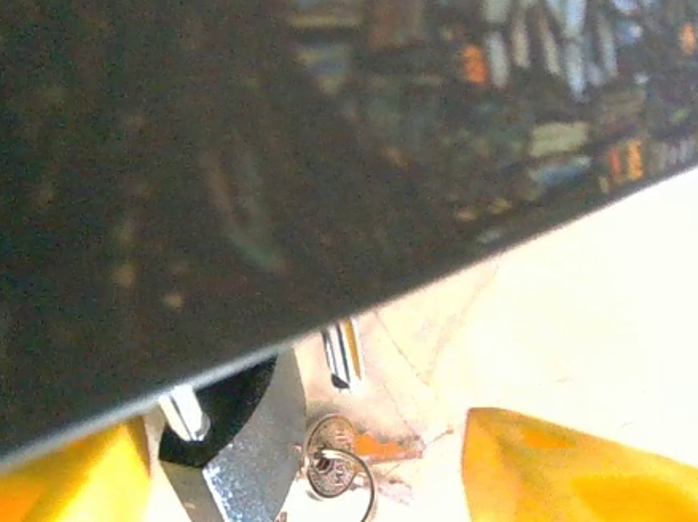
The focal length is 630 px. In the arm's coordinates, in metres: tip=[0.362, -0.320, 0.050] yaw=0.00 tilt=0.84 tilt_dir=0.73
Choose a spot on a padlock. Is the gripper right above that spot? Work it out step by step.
Padlock: pixel (236, 462)
Where the gripper would land: (279, 434)
Gap right in the image ≈ -0.011 m
Gap up in the image ≈ -0.001 m
Image right, in the arm's axes = (cos(yaw), sin(yaw)) = (cos(0.00), sin(0.00)) = (1.000, 0.000)
Image up, in the arm's axes = (-sin(yaw), cos(yaw)) = (0.000, 1.000)
Move = gap right × image right + gap up × image up = -0.011 × (1.000, 0.000) + (-0.001) × (0.000, 1.000) = (-0.011, -0.001) m
Target = tip + move = (0.362, -0.320) + (-0.011, -0.001) = (0.351, -0.321) m
Length of the move = √((-0.011)² + (-0.001)²) = 0.011 m
Lined up (within 0.02 m)? 0.011 < 0.02, so yes
